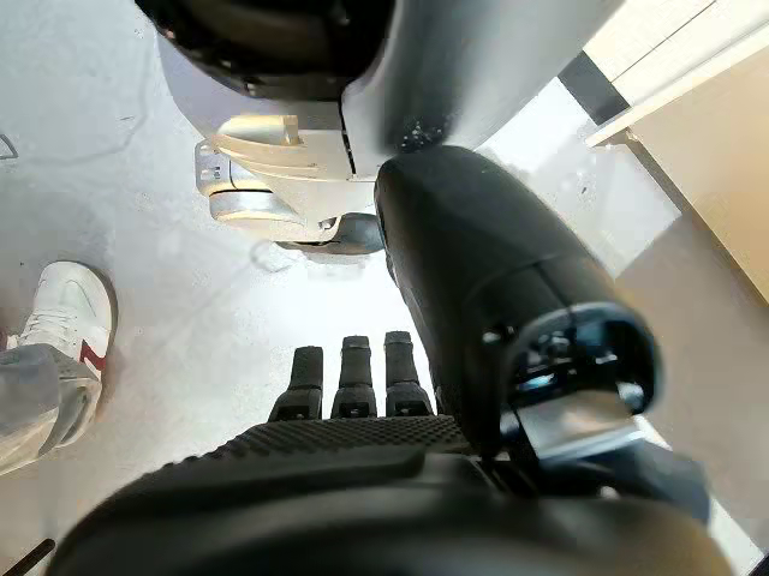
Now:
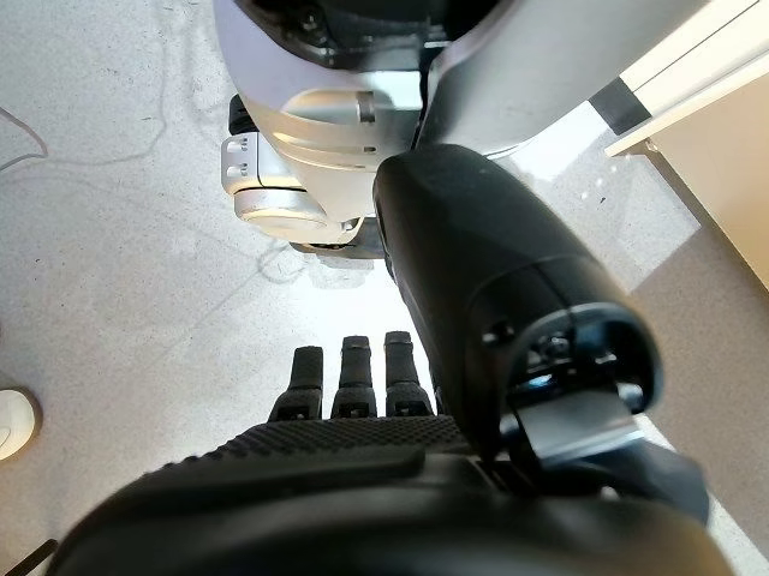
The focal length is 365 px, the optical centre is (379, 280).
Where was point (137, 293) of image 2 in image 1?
[122, 294]
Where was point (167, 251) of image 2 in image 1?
[151, 251]
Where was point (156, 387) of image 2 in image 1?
[146, 386]
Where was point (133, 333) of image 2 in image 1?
[121, 333]
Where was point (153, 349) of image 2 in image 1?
[141, 350]
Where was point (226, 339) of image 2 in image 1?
[214, 337]
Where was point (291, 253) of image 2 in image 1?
[276, 251]
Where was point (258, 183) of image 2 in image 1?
[232, 185]
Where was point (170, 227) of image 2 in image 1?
[153, 227]
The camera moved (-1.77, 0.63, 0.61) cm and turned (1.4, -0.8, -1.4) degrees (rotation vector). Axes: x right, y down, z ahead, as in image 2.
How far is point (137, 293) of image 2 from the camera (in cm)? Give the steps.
Same point in image 1: (122, 294)
Lens distortion: small
Corrected for the turn = (122, 294) rotated by (-1.4, 0.8, 1.4) degrees = (129, 297)
Disparity in x = 129 − 137 = -8 px, too small to triangulate
Depth ≈ 68.4 cm
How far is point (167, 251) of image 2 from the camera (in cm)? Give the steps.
Same point in image 1: (151, 251)
Lens distortion: small
Corrected for the turn = (151, 251) rotated by (-1.4, 0.8, 1.4) degrees = (159, 255)
Disparity in x = 159 − 167 = -8 px, too small to triangulate
Depth ≈ 68.8 cm
